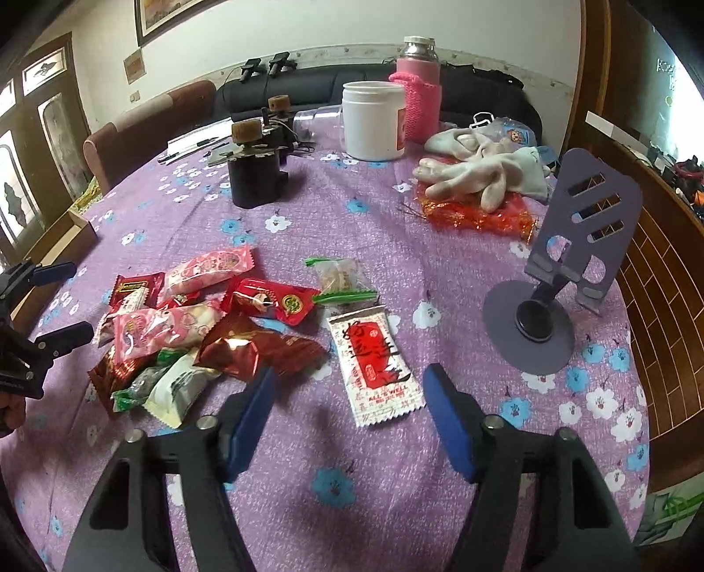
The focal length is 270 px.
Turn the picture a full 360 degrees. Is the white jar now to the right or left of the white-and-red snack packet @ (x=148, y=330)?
Right.
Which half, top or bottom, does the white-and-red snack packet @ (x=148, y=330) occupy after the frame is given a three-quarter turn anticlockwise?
Top.
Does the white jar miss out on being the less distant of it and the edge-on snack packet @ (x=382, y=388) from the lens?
Yes.
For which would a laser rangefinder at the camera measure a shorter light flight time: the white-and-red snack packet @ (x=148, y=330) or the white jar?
The white-and-red snack packet.
